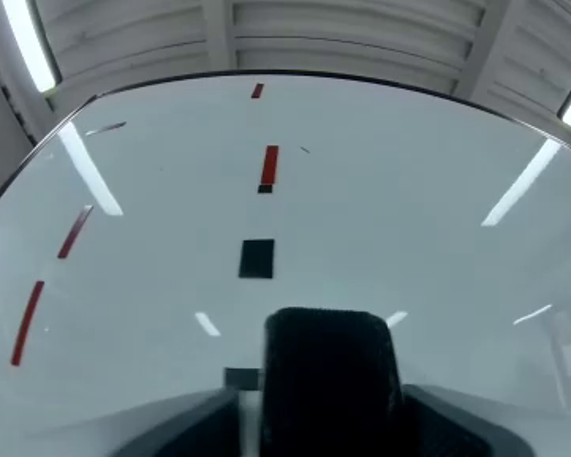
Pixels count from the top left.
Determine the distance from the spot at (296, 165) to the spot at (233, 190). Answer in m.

roughly 0.060m

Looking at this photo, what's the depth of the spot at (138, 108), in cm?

roughly 33.0cm

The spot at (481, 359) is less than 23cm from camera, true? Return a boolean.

true

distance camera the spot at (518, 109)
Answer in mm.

roughly 1281mm

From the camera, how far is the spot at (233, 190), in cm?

roughly 19.1cm

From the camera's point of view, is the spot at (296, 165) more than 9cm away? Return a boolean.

true

